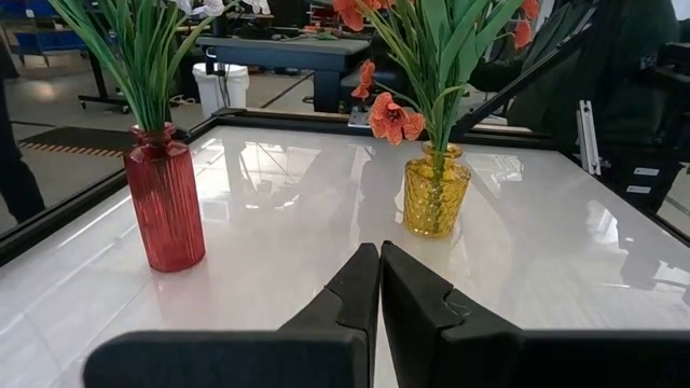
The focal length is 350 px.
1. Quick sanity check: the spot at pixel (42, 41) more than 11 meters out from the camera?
No
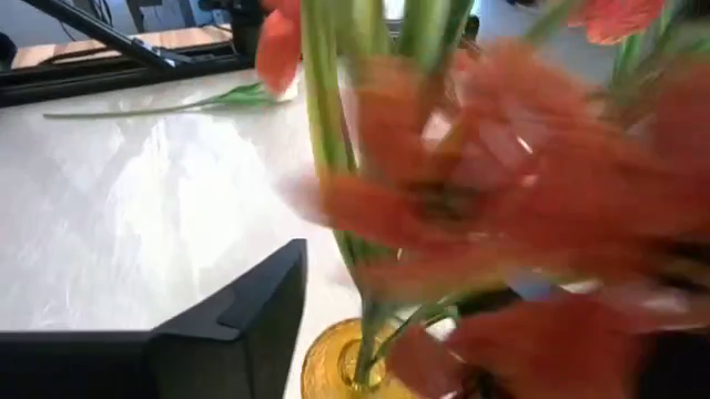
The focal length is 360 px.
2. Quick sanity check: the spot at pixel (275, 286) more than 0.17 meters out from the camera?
No
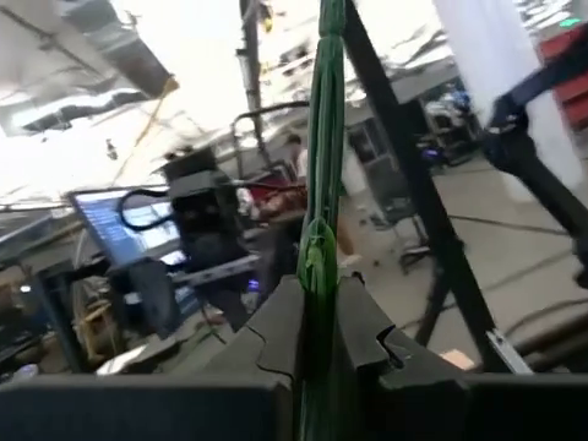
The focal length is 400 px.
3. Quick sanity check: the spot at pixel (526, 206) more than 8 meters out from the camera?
No
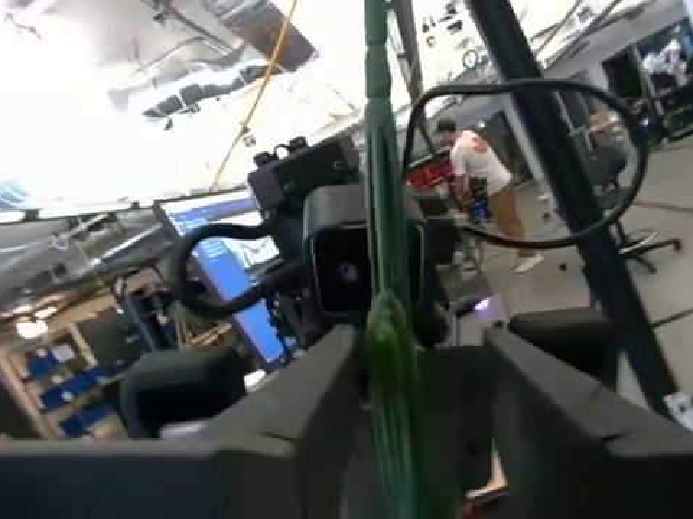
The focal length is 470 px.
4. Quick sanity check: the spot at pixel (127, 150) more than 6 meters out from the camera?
No
